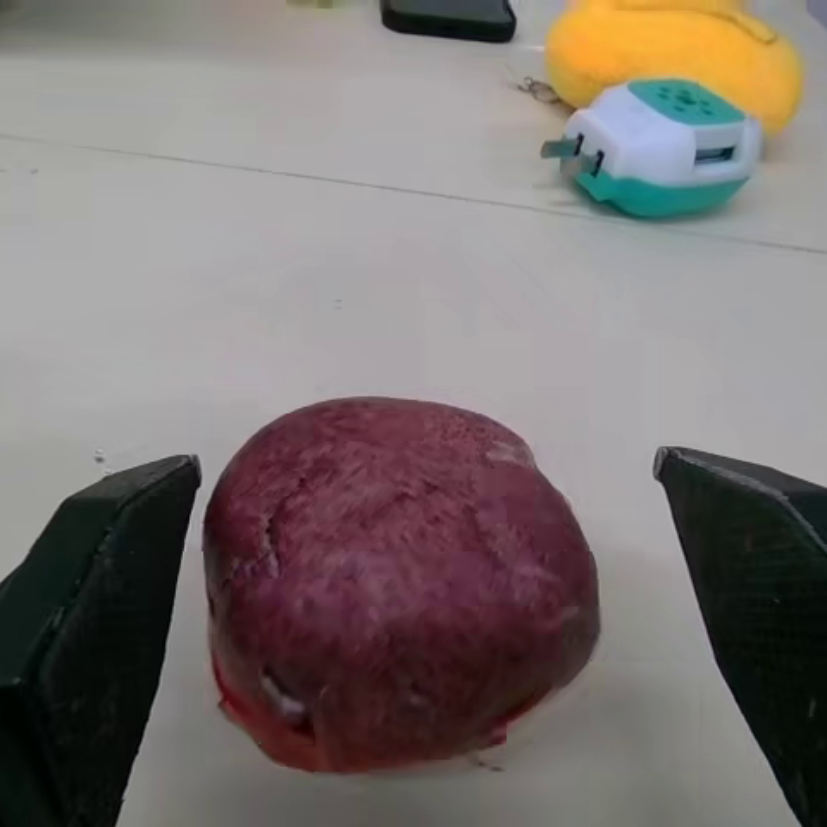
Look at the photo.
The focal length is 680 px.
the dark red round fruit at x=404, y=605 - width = 2 inches
